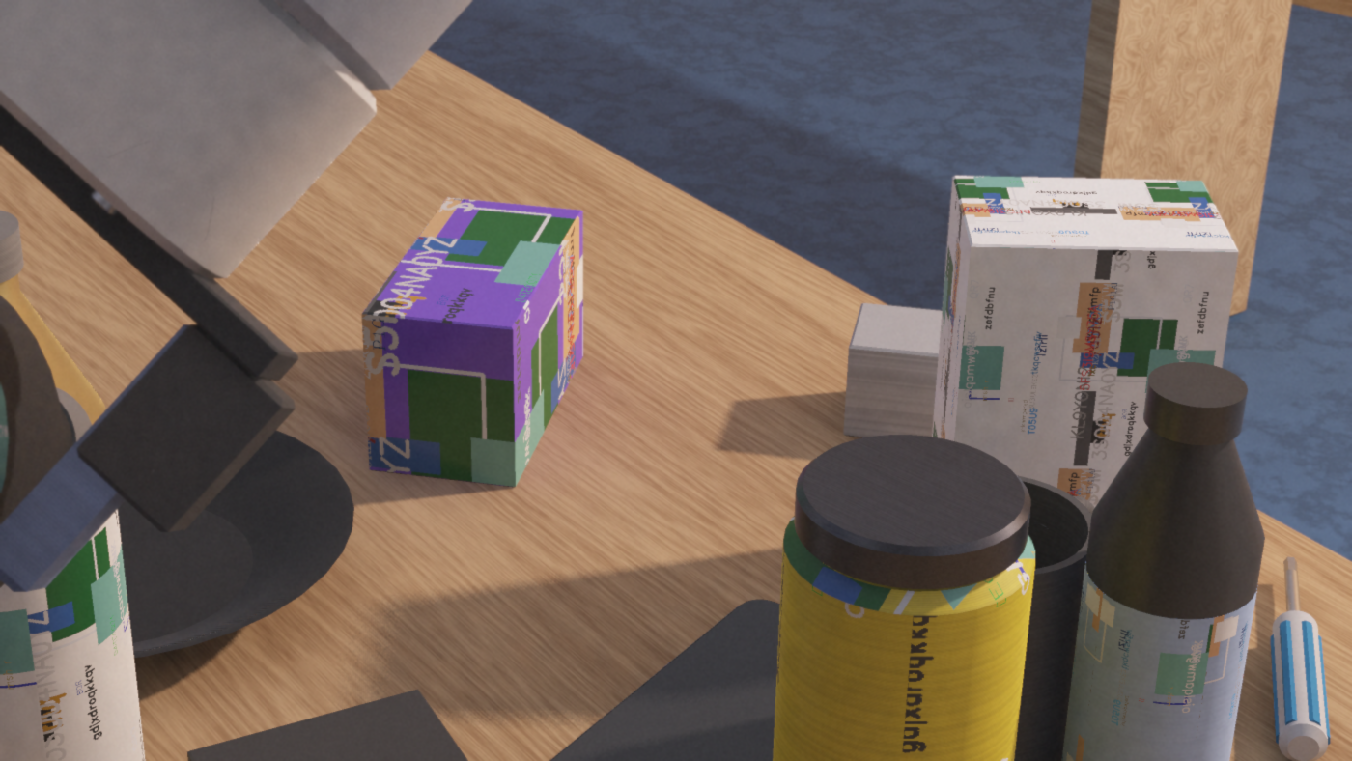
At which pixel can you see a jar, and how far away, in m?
(903,605), 0.648 m

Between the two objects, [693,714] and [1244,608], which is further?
[693,714]

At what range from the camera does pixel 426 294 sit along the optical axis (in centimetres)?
95.9

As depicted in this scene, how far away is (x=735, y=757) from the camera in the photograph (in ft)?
2.59

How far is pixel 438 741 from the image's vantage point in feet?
2.54

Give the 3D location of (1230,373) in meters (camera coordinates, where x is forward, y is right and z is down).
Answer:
(0.705, 0.171, -0.002)

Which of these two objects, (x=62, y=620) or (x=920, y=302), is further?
(x=920, y=302)

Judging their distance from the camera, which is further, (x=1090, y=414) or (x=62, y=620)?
(x=1090, y=414)

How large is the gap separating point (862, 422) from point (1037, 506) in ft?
0.73

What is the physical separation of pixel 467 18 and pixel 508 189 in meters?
2.38

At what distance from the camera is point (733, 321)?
43.83 inches

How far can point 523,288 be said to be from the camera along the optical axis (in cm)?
96.6

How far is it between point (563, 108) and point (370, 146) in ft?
6.37

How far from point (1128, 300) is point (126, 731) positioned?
380mm

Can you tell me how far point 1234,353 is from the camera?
2.59 meters

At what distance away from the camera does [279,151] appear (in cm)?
37.7

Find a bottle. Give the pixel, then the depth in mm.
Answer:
(1168, 582), 701 mm

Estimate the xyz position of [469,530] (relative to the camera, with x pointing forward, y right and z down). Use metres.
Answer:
(0.936, -0.085, 0.062)

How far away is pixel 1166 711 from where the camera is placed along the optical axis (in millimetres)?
722
